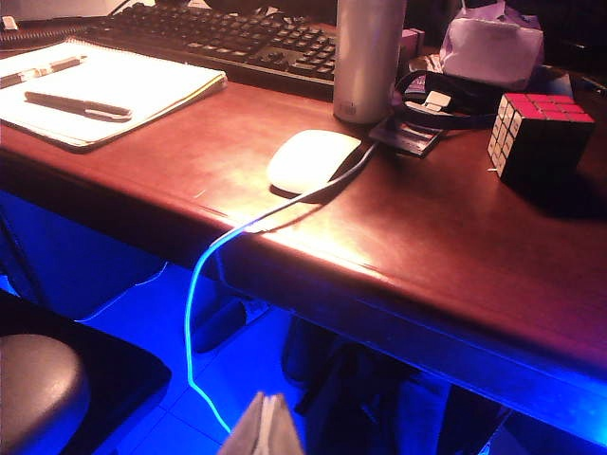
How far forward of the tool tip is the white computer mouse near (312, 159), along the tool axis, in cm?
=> 28.7 centimeters
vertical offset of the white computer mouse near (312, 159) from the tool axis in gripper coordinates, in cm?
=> 4.8 centimeters down
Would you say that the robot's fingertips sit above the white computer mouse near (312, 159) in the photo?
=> no
